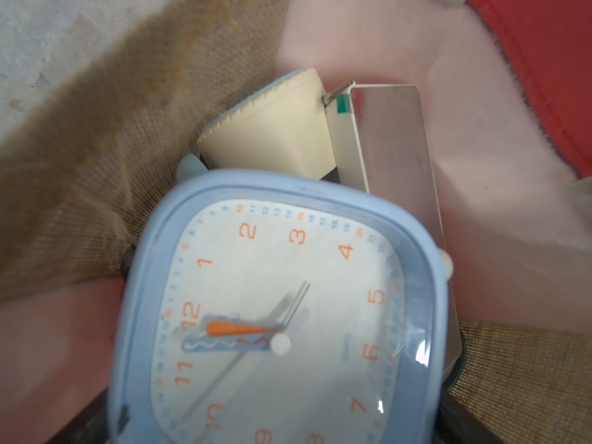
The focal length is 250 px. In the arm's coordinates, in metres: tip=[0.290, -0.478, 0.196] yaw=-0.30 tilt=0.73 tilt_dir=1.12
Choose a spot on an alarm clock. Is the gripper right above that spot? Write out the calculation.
Alarm clock: pixel (278, 326)
Spot straight below the gripper: (282, 366)
Error right in the picture ≈ -0.005 m
Error up in the picture ≈ 0.016 m
Picture right, in the arm's axes = (cos(yaw), sin(yaw)) = (cos(-0.30), sin(-0.30)) = (0.955, -0.296)
Picture up, in the arm's axes = (-sin(yaw), cos(yaw)) = (0.296, 0.955)
Move = error right * picture right + error up * picture up = -0.005 * (0.955, -0.296) + 0.016 * (0.296, 0.955) = (0.000, 0.017) m
Target = tip + move = (0.290, -0.478) + (0.000, 0.017) = (0.290, -0.461) m
Length of the move = sqrt(0.000^2 + 0.017^2) = 0.017 m
Lined up (within 0.02 m)? 0.017 < 0.02, so yes
